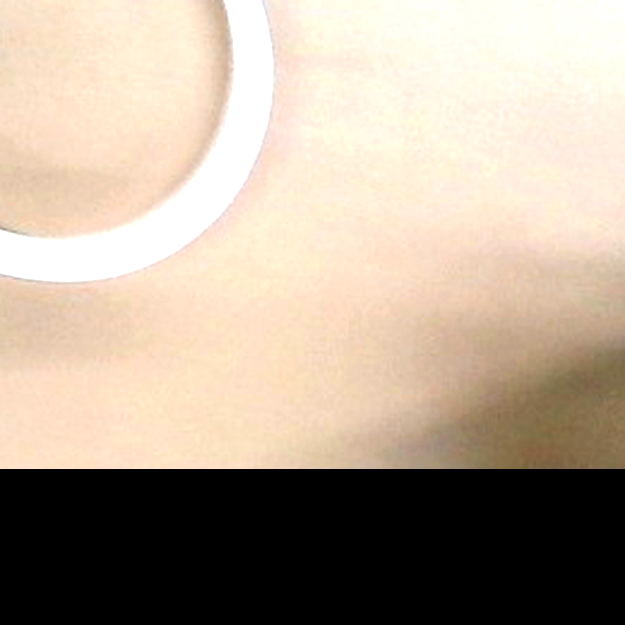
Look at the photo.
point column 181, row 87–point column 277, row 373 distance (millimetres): 138
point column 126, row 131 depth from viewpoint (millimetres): 376
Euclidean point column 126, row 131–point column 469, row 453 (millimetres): 235
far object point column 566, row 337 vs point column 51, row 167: point column 566, row 337
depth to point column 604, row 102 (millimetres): 414
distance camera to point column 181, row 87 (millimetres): 375
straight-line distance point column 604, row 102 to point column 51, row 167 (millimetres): 233
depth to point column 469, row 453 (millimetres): 469
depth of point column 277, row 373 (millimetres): 430
